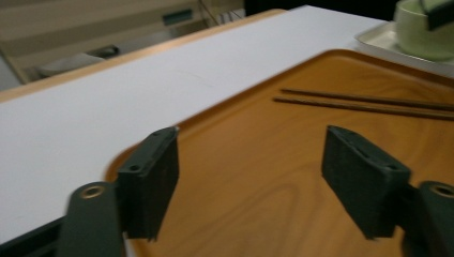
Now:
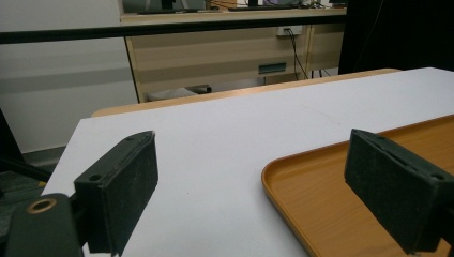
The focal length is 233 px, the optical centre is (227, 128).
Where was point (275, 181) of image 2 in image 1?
hidden
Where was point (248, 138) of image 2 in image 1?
[111, 124]
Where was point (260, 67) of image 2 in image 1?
[165, 18]
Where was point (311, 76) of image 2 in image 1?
[221, 21]
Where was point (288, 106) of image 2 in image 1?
[164, 73]
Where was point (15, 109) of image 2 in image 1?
out of view
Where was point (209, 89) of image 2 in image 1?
[116, 50]
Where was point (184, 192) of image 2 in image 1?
[16, 217]
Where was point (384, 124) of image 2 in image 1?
[254, 79]
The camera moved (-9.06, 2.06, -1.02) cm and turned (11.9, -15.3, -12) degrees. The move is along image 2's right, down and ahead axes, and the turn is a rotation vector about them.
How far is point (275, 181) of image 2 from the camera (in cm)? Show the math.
Match in image 1: hidden, so can't triangulate
Depth by eye: about 22.3 cm
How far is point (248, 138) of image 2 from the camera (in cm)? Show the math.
Match in image 1: (111, 124)
Lens distortion: small
Without the rotation = (111, 124) rotated by (-11.9, 15.3, 12) degrees = (178, 155)
Parallax in x = 178 - 248 = -70 px
Pixels from centre = 178 - 227 = -49 px
Depth = (focal length * move right - pixels from centre * move ahead) / parallax = (233 * (-9.06) - (-49) * (-1.02)) / (-70) = (-2110.98 - 49.98) / (-70) = -2160.96 / (-70) = 30.9 cm
